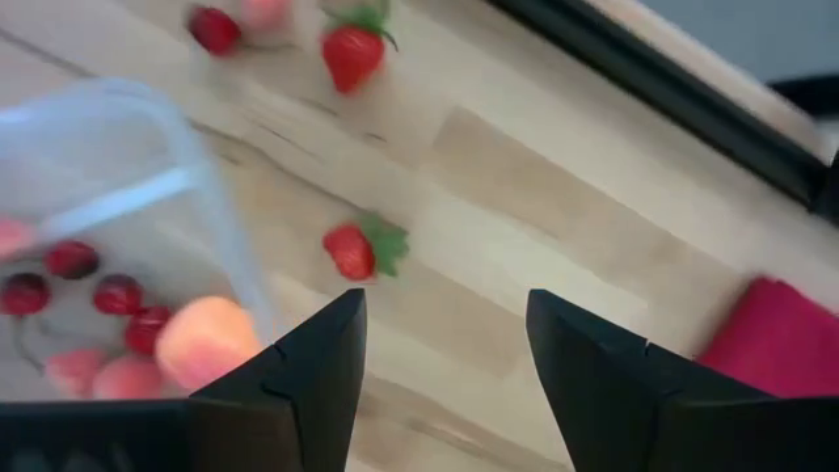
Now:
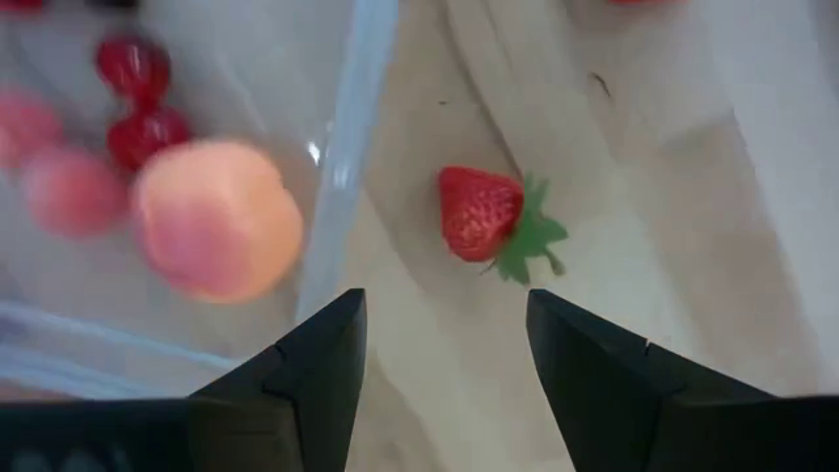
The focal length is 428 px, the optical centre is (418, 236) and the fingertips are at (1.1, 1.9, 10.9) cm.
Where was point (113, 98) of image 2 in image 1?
[118, 321]
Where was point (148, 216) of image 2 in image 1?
[174, 369]
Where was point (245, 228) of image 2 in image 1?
[228, 342]
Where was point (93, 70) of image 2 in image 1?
[98, 312]
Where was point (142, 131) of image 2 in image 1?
[142, 328]
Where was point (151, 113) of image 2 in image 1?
[141, 316]
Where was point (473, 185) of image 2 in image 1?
[337, 239]
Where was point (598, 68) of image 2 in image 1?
[367, 130]
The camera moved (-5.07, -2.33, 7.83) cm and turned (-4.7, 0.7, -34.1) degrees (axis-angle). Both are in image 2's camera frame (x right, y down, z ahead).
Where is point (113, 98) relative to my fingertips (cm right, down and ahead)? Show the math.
Match in image 1: (118, 321)
Lens distortion: small, but the point shifts too little to triangulate reliably
Depth by eye ≈ 16.2 cm
Right of the camera ≈ -11.7 cm
Down from the camera ≈ -5.3 cm
Offset = (right, down, depth) - fingertips = (-11.7, -5.3, 16.2) - (1.1, 1.9, 10.9) = (-12.8, -7.2, 5.3) cm
Between the fingers? no
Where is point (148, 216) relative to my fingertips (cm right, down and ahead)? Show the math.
Match in image 1: (174, 369)
Lens distortion: small
With the camera's turn undone = (174, 369) rotated by (4.7, -0.7, 34.1) degrees = (146, 175)
Parallax in y = 175 - 216 = -41 px
Pixels from centre = 175 - 236 = -61 px
Depth = (focal length × move down - pixels from centre × move ahead) / parallax = (428 × (-2.33) - (-61) × 7.83) / (-41) = (-997.24 - (-477.63)) / (-41) = -519.61 / (-41) = 12.7 cm
Right of the camera = (x - centre x) × depth / focal length = (148 - 418) × 12.7 / 428 = -8.0 cm
Down from the camera = (y - centre y) × depth / focal length = (216 - 236) × 12.7 / 428 = -0.6 cm
Offset = (right, down, depth) - fingertips = (-8.0, -0.6, 12.7) - (1.1, 1.9, 10.9) = (-9.1, -2.5, 1.8) cm
Between the fingers? no
